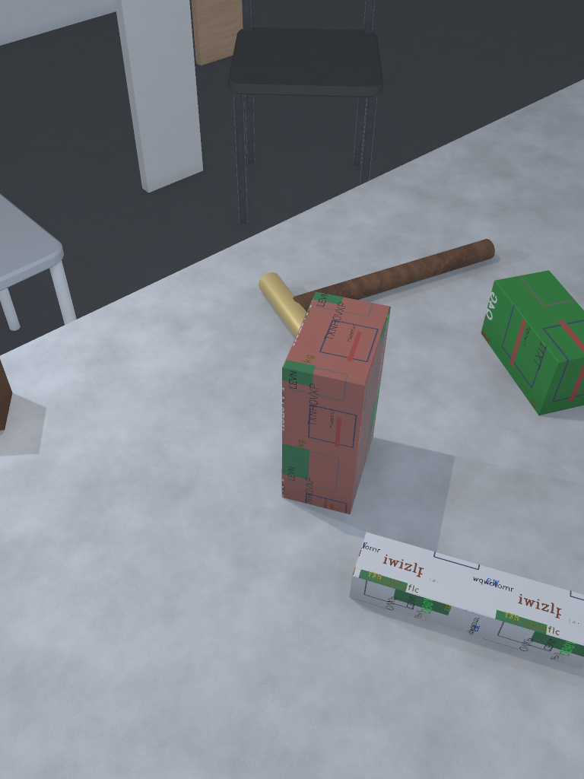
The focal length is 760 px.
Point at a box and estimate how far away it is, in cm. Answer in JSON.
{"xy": [331, 399], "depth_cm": 57.5}
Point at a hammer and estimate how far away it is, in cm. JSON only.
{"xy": [372, 282], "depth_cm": 86.8}
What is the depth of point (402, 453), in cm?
72.2
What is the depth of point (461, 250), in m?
0.909
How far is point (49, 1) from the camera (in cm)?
344.9
